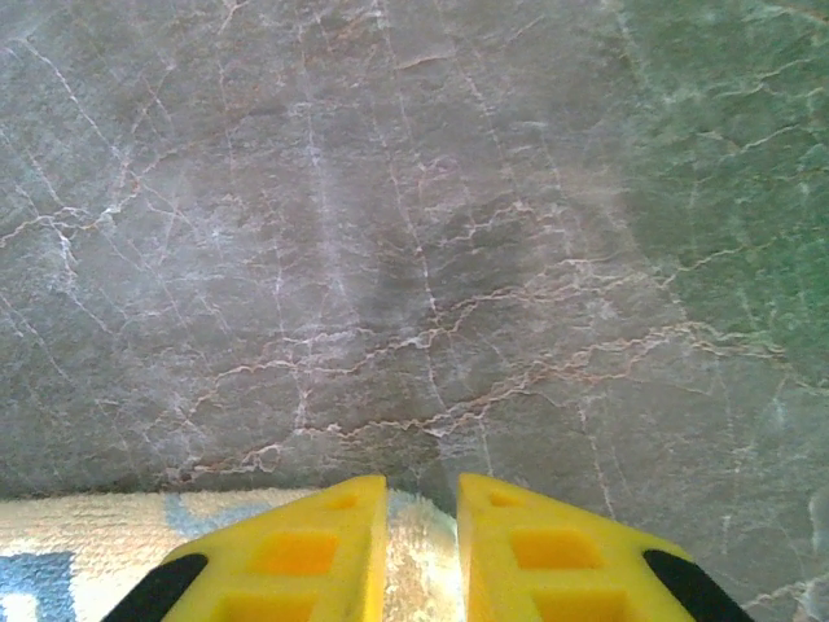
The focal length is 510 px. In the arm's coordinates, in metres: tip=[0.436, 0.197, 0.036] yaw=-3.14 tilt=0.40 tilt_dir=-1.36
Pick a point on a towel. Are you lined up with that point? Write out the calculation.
Towel: at (73, 551)
Where the gripper would land: (428, 464)
Error right in the image ≈ -0.067 m
Error up in the image ≈ -0.012 m
Image right, in the arm's axes = (cos(yaw), sin(yaw)) = (cos(-3.14), sin(-3.14)) = (-1.000, -0.002)
Image up, in the arm's axes = (-sin(yaw), cos(yaw)) = (0.002, -1.000)
Move = error right · image right + error up · image up = -0.067 · (-1.000, -0.002) + (-0.012) · (0.002, -1.000) = (0.067, 0.012) m
Goal = tip + move = (0.436, 0.197) + (0.067, 0.012) = (0.503, 0.209) m
Distance to move = √(0.067² + 0.012²) = 0.068 m
Lined up (within 0.02 m)? 0.068 ≥ 0.02, so no
